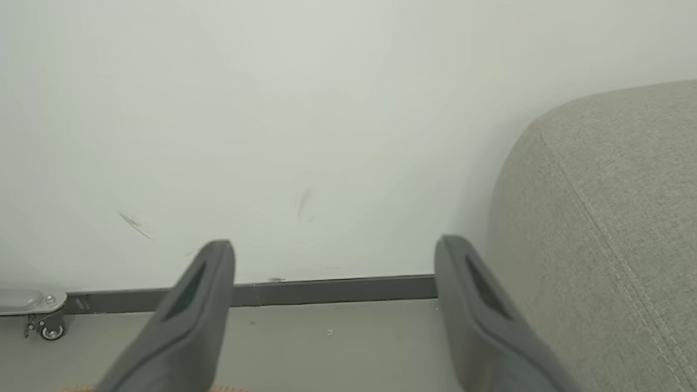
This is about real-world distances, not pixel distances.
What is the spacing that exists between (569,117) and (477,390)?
435mm

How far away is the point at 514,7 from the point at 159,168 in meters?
0.457

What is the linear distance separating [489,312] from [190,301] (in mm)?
52

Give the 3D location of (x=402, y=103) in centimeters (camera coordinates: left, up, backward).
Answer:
(-6.2, 10.5, -59.2)

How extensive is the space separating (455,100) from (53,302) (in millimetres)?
654

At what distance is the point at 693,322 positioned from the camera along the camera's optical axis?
0.264 m

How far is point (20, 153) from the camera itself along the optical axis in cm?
65.4

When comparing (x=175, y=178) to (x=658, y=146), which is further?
(x=175, y=178)

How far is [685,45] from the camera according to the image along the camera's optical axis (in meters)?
0.537

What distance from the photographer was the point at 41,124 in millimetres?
628

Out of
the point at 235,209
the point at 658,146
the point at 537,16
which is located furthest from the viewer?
the point at 235,209

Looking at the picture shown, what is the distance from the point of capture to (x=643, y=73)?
554 mm

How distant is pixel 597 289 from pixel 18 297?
0.793 metres

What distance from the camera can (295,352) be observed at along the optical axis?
27.70 inches

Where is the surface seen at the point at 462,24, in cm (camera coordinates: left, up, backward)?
(-11.5, 17.4, -54.0)

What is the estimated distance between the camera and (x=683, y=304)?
0.274m

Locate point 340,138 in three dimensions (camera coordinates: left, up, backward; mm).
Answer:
(9, 70, -621)

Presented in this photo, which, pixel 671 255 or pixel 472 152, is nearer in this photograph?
pixel 671 255

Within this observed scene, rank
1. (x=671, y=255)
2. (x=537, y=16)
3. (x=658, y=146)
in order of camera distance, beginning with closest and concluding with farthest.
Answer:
(x=671, y=255) → (x=658, y=146) → (x=537, y=16)

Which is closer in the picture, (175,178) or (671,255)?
(671,255)

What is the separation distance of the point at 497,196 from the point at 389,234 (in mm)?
190

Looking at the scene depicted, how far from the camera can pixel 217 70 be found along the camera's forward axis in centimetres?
58.0

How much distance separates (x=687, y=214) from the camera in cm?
31.6
